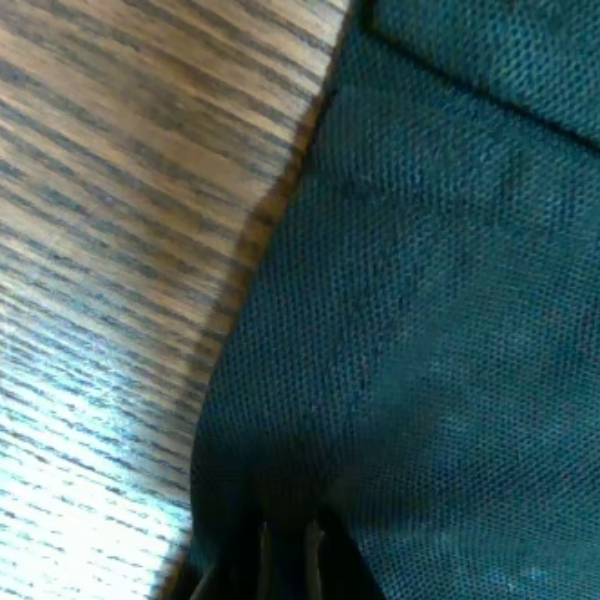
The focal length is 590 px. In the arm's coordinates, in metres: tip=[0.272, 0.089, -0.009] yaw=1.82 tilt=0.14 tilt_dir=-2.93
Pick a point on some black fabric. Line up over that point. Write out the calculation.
Black fabric: pixel (541, 327)
Spot straight below the gripper: (282, 520)
Gap right in the image ~ 0.039 m
Gap up in the image ~ 0.035 m
Image right, in the arm's axes = (cos(yaw), sin(yaw)) = (cos(1.82), sin(1.82)) = (-0.247, 0.969)
Image up, in the arm's axes = (-sin(yaw), cos(yaw)) = (-0.969, -0.247)
Move = gap right * image right + gap up * image up = 0.039 * (-0.247, 0.969) + 0.035 * (-0.969, -0.247) = (-0.044, 0.029) m
Target = tip + move = (0.272, 0.089) + (-0.044, 0.029) = (0.228, 0.118) m
Distance to move = sqrt((-0.044)**2 + 0.029**2) = 0.053 m
Lined up to begin with (within 0.02 m)? 0.053 >= 0.02, so no
